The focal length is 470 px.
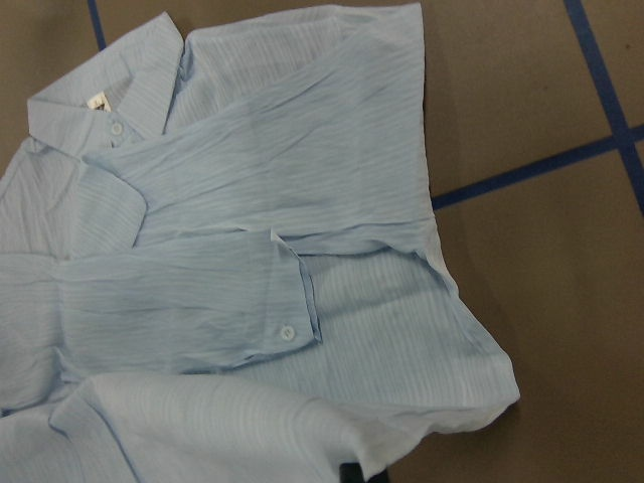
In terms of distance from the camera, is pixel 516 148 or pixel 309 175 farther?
pixel 309 175

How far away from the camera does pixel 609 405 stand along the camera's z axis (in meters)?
0.316

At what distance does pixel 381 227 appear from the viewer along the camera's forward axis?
36.3cm

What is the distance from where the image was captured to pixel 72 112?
0.480 m

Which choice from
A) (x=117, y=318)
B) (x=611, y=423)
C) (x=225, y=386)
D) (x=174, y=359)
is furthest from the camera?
(x=117, y=318)

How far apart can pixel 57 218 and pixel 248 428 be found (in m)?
0.405

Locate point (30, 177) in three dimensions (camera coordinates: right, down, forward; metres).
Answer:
(-0.320, -0.068, 0.508)

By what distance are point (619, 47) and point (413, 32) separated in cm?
14.1

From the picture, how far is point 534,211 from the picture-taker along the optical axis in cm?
33.2

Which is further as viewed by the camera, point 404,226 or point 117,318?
point 117,318

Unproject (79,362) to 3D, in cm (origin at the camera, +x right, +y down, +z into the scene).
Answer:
(-24.9, 12.6, 47.6)

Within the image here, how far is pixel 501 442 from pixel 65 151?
490 millimetres

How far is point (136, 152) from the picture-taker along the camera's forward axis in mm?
454

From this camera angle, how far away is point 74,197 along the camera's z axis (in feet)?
1.590

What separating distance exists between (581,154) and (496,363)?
0.522ft

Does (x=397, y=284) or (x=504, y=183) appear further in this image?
(x=397, y=284)

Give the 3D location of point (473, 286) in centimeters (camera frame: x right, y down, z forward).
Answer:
(11.2, 3.4, 34.7)

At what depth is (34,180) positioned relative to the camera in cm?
50.6

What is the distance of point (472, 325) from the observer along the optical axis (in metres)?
0.339

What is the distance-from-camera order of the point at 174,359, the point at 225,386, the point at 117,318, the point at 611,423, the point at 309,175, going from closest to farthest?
the point at 225,386 < the point at 611,423 < the point at 309,175 < the point at 174,359 < the point at 117,318

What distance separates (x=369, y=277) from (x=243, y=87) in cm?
20.2

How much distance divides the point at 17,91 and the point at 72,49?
3.52 inches

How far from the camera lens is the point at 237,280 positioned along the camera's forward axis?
41.2cm
